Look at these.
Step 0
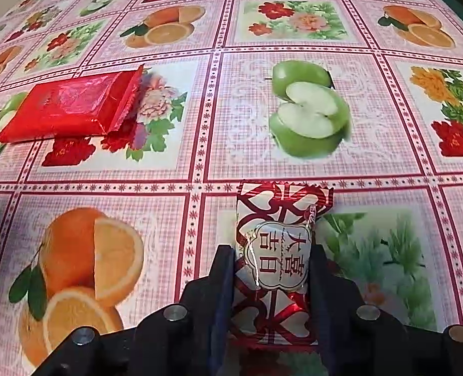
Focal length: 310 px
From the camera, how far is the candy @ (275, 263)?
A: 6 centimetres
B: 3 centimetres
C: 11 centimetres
C: 11 centimetres

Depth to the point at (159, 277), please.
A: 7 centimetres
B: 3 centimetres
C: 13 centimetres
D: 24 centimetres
C: 13 centimetres

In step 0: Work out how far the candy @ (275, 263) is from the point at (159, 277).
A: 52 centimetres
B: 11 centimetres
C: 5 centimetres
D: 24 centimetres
C: 5 centimetres

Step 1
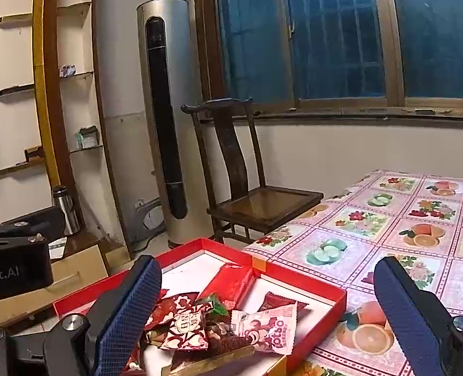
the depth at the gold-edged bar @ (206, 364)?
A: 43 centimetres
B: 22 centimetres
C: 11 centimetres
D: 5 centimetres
B: 22 centimetres

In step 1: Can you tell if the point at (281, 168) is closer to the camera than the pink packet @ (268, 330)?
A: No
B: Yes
A: No

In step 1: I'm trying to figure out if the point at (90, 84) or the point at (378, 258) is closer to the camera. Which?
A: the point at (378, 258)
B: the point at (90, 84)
A: the point at (378, 258)

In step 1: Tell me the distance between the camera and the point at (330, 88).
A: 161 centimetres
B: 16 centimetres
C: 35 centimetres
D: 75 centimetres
A: 161 centimetres

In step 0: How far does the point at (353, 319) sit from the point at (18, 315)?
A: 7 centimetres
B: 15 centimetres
B: 15 centimetres

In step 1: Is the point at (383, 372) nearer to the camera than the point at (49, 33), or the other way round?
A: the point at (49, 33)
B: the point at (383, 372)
B: the point at (383, 372)

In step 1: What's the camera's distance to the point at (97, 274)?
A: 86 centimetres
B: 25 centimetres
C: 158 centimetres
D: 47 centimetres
C: 158 centimetres

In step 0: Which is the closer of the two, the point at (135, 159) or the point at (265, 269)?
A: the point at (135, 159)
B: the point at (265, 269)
B: the point at (265, 269)

